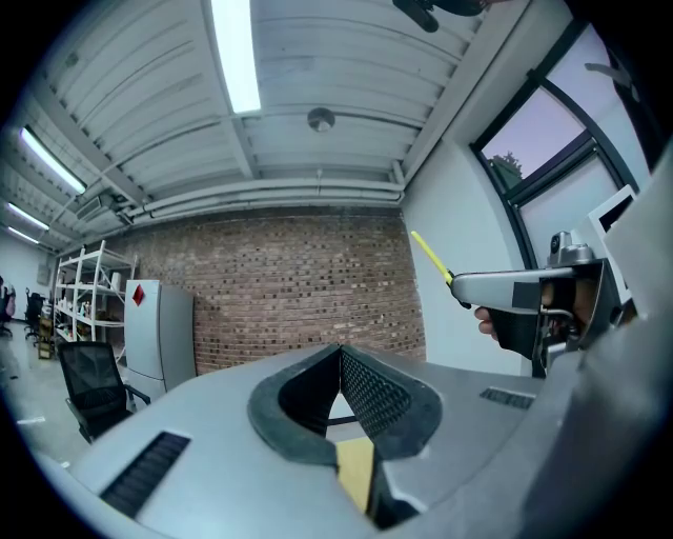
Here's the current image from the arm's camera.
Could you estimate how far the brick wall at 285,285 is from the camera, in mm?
1584 mm
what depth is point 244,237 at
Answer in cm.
163.9 cm
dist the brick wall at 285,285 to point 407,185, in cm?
192.5 cm
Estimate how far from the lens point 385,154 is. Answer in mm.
1547 mm
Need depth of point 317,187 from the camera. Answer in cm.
156.9 cm
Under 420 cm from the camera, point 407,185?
Yes
